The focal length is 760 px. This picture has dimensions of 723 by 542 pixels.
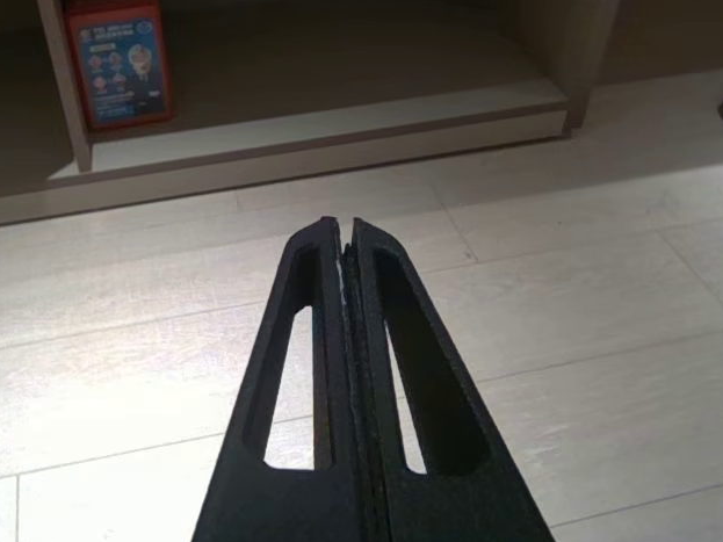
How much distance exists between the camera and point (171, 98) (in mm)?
1157

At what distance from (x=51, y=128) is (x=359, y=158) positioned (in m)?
0.49

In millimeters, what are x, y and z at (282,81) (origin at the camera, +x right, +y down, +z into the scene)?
(-135, -322, 1279)

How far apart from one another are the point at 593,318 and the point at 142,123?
726 millimetres

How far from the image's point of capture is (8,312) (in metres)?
0.97

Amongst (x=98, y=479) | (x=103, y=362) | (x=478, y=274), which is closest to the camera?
(x=98, y=479)

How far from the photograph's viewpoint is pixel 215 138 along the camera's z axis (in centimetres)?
115.9

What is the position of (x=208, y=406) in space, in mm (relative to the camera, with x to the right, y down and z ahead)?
(-183, 161, 890)

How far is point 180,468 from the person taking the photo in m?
0.83

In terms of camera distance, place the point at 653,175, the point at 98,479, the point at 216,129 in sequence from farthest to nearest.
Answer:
1. the point at 653,175
2. the point at 216,129
3. the point at 98,479

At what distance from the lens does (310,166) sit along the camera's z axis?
3.952ft

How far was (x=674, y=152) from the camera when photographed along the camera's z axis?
1.32m

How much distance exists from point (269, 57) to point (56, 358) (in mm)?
672

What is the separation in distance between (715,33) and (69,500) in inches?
59.37

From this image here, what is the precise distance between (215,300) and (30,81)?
1.835 ft

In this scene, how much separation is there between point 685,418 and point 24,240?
2.990 feet

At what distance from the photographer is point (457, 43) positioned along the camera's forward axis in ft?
4.57

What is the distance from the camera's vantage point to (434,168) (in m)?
1.26

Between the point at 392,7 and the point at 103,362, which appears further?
the point at 392,7

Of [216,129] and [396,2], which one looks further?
[396,2]

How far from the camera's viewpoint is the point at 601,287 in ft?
3.55

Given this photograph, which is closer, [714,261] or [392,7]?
[714,261]

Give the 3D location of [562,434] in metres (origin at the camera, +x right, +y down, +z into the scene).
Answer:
(0.229, 0.188, 0.901)
